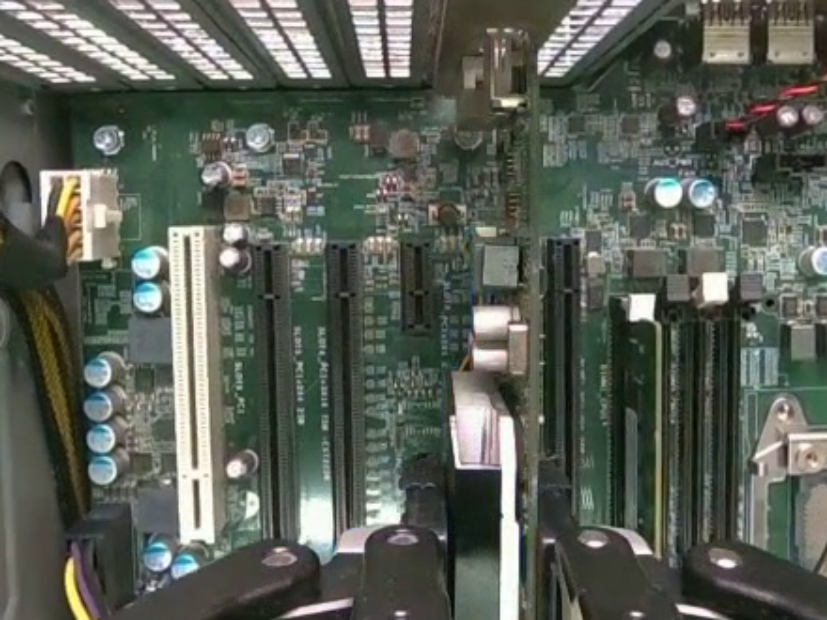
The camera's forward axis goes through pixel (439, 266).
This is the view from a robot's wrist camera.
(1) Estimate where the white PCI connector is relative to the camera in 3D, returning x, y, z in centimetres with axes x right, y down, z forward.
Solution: [-6.6, 2.8, 19.8]
